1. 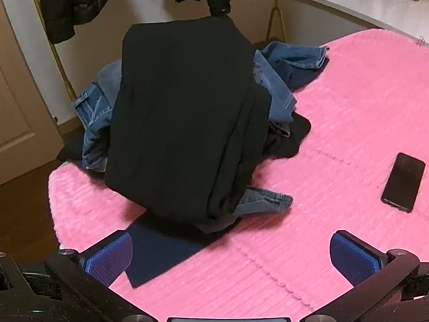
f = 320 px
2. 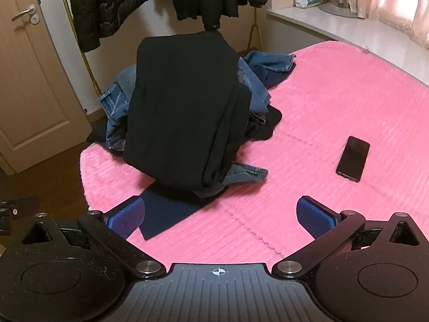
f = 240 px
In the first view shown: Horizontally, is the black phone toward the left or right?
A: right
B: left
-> A: right
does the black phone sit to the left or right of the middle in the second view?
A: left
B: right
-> B: right
